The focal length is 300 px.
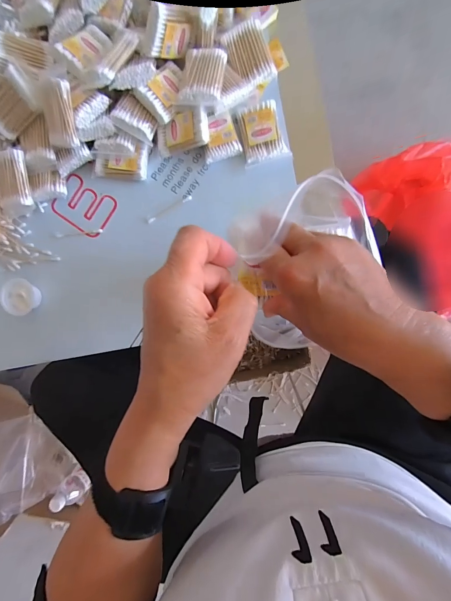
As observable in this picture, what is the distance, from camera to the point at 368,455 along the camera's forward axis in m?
0.335

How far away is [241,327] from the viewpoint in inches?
6.98

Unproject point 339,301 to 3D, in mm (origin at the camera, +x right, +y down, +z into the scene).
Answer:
(70, 1, 187)

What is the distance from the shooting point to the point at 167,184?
0.456 meters

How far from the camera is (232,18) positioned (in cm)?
43.2

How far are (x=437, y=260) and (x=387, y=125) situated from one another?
1.386 ft

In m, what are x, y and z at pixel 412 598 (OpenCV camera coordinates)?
(0.085, 0.136, 0.139)

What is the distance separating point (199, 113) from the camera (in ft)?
1.353

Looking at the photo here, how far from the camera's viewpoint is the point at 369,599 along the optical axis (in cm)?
14.3

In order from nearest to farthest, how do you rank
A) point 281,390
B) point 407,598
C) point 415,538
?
point 407,598 → point 415,538 → point 281,390

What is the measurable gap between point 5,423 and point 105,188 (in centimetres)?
83.0

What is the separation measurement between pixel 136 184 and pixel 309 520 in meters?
0.449

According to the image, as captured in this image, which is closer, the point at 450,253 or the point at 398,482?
the point at 398,482

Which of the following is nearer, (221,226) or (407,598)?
(407,598)

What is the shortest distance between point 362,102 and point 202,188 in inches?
28.14

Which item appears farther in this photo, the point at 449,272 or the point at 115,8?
the point at 449,272

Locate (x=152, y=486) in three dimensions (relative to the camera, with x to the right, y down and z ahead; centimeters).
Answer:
(-4.5, 11.7, 19.0)

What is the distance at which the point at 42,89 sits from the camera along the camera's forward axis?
0.387m

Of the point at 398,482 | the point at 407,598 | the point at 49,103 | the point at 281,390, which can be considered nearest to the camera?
the point at 407,598

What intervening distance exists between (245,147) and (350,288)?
0.326 meters

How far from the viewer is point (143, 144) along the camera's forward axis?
0.433 m

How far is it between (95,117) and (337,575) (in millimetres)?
514

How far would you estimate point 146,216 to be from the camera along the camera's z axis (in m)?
0.455
